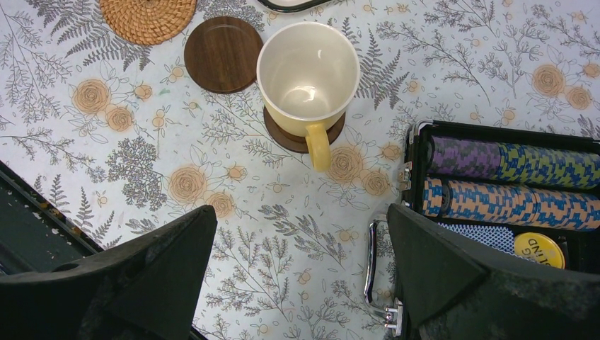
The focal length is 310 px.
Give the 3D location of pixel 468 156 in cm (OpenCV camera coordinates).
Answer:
(16.2, -1.7, 29.8)

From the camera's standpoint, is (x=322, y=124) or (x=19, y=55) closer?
(x=322, y=124)

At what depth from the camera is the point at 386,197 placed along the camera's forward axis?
1.111 ft

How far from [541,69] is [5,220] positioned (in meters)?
0.624

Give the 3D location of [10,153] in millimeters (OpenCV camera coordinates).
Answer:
(-318, -22, 329)

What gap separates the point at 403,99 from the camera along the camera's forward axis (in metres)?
0.350

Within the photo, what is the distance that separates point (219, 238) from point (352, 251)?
0.144m

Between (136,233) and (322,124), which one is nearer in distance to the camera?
(322,124)

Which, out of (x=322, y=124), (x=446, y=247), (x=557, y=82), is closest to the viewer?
(x=446, y=247)

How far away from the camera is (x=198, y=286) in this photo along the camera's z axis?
0.409ft

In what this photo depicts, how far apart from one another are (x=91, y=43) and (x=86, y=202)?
180 millimetres

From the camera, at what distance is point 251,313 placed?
0.322 m

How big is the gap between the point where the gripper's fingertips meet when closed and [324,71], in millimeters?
188

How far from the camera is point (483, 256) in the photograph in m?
0.082

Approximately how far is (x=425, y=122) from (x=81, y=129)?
370 millimetres

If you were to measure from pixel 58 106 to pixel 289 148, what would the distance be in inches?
10.30

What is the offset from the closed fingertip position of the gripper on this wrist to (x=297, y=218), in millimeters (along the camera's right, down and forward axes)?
(-5, 30, 184)

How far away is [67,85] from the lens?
13.33 inches

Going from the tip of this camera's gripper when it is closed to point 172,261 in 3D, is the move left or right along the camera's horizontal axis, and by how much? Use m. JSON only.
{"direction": "left", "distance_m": 0.042}

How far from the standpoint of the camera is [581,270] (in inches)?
12.30

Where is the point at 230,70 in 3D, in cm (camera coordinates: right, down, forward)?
(-8.1, -11.5, 34.1)

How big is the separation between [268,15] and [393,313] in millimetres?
349

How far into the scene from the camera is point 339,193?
0.337m

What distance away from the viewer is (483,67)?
0.357m

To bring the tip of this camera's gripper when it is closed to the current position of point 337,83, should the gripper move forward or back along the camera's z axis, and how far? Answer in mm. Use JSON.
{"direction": "forward", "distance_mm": 140}

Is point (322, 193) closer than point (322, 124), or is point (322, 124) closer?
point (322, 124)

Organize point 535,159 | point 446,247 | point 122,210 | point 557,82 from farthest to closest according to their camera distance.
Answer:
point 557,82 > point 122,210 > point 535,159 > point 446,247
